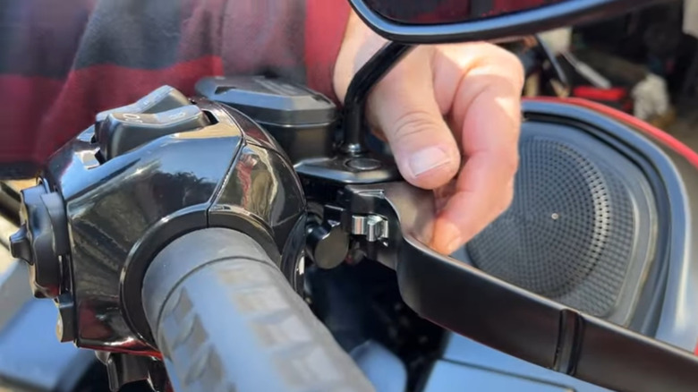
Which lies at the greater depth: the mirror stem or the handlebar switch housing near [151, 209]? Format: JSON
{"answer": "mirror stem"}
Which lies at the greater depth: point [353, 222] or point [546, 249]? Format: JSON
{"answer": "point [546, 249]"}
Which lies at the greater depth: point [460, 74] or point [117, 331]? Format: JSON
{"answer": "point [460, 74]"}
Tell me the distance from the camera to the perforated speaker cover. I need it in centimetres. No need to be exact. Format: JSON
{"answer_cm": 74}
